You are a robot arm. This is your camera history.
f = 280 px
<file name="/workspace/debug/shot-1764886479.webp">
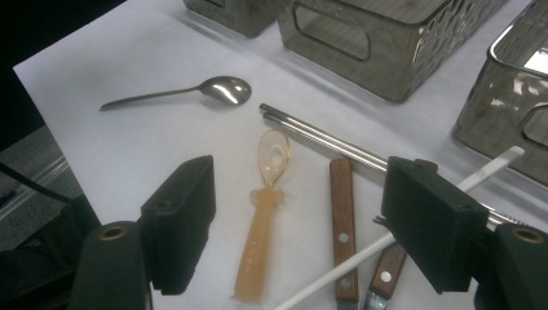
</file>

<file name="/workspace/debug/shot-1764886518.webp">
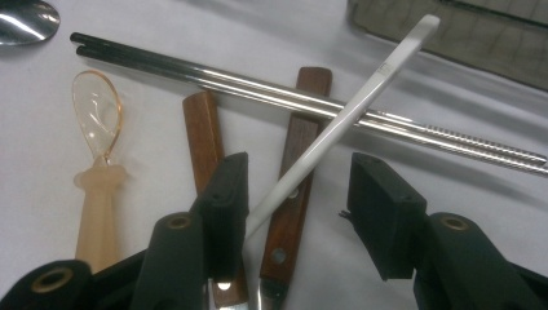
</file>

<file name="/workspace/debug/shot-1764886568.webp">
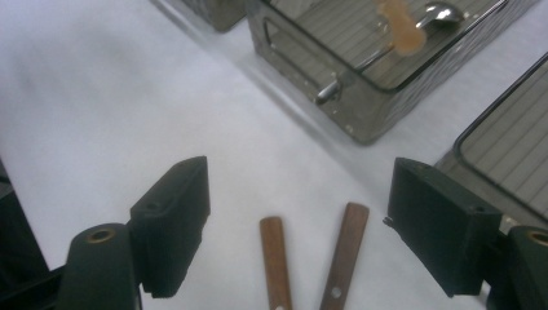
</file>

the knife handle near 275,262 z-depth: 19 cm
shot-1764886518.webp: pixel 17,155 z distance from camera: 16 cm
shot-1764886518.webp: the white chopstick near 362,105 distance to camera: 10 cm
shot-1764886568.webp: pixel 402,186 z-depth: 9 cm
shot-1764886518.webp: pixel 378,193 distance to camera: 8 cm
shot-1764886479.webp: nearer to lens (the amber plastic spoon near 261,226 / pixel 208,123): the amber plastic spoon near 261,226
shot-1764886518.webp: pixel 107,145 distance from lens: 15 cm
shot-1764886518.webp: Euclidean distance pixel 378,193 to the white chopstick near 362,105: 3 cm
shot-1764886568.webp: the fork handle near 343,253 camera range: 19 cm
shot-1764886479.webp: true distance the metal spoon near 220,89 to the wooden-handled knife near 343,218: 18 cm
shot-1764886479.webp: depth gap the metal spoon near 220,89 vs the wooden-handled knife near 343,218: 10 cm
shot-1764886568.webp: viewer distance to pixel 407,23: 22 cm
